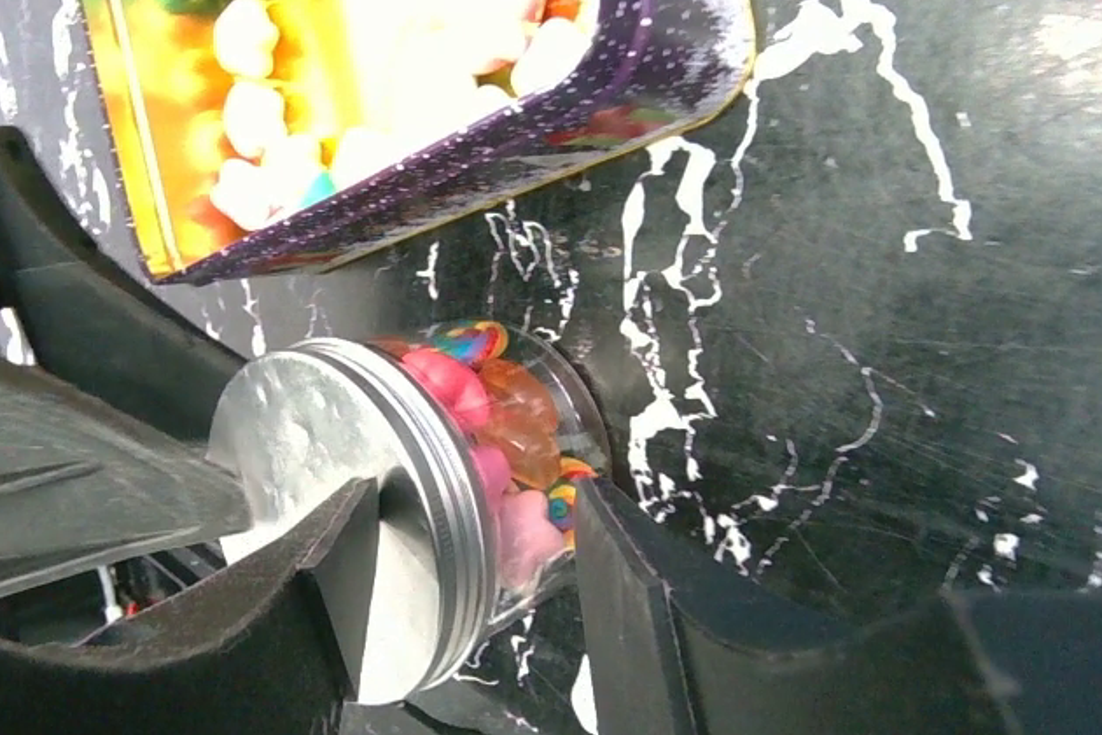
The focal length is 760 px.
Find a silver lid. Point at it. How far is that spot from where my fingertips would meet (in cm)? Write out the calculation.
Where the fingertips would meet: at (477, 495), depth ≈ 14.9 cm
Silver lid: at (329, 420), depth ≈ 15.8 cm
Forward = object depth - fingertip depth = 15.8 - 14.9 = 0.9 cm
Right of the fingertips ≈ -3.1 cm
Down from the fingertips ≈ -1.4 cm
Total distance = sqrt(forward^2 + right^2 + down^2) = sqrt(0.9^2 + (-3.1)^2 + (-1.4)^2) = 3.5 cm
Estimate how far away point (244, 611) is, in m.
0.082
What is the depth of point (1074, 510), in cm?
12.9
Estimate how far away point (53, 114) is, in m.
0.380
